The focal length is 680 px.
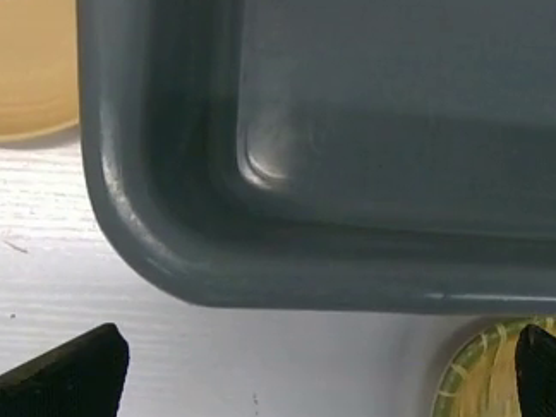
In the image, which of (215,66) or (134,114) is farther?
(215,66)

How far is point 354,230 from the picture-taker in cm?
35.3

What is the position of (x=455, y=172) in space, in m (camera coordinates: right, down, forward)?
(0.097, -0.020, 0.362)

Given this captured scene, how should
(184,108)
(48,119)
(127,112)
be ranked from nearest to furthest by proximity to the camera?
(127,112), (184,108), (48,119)

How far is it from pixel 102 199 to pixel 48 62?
16.3 centimetres

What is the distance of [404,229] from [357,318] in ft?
0.179

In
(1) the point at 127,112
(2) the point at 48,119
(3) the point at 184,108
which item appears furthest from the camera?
(2) the point at 48,119

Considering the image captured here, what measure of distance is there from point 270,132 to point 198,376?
134 millimetres

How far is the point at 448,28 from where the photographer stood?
1.197 feet

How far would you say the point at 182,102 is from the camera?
10.65 inches

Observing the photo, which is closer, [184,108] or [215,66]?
[184,108]

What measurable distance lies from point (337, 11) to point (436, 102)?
7.1 cm

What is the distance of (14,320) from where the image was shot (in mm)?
353

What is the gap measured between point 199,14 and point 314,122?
0.086 meters

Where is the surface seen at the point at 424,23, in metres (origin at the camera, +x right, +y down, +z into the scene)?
(0.079, -0.099, 0.364)

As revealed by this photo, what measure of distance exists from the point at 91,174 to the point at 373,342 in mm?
201

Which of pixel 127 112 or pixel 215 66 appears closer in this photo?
pixel 127 112

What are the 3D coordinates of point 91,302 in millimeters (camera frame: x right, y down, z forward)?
(-95, 49, 355)

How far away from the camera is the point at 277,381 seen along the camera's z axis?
14.15 inches

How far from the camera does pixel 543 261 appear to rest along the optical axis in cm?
23.0

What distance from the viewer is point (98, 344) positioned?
0.442 feet

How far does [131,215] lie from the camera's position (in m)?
0.214

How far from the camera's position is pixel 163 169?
0.229m
